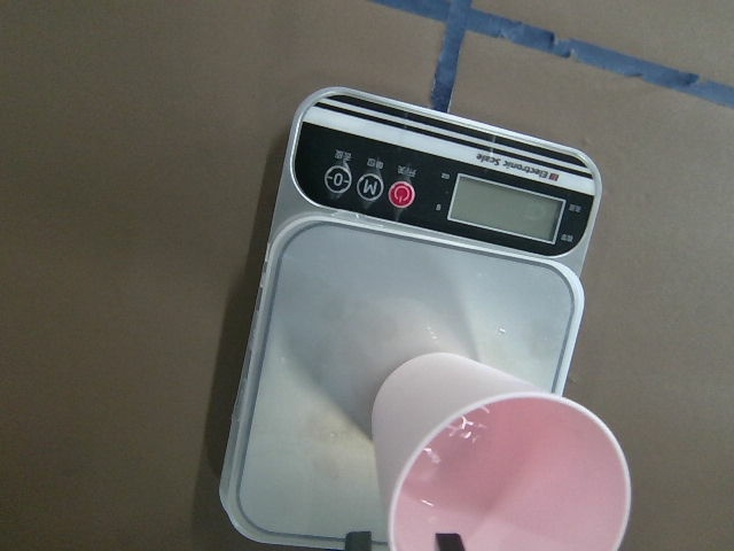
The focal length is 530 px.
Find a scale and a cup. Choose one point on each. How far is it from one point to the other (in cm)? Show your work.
Scale: pixel (431, 232), depth: about 24.4 cm
Cup: pixel (490, 459), depth: about 23.0 cm
Gap across the image: about 10.2 cm
Depth gap = 24.4 - 23.0 = 1.4 cm
Straight-line distance = sqrt(gap across the image^2 + depth gap^2) = sqrt(10.2^2 + 1.4^2) = 10.3 cm
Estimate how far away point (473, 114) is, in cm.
26.0
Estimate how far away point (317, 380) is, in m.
0.233
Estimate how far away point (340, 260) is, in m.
0.227
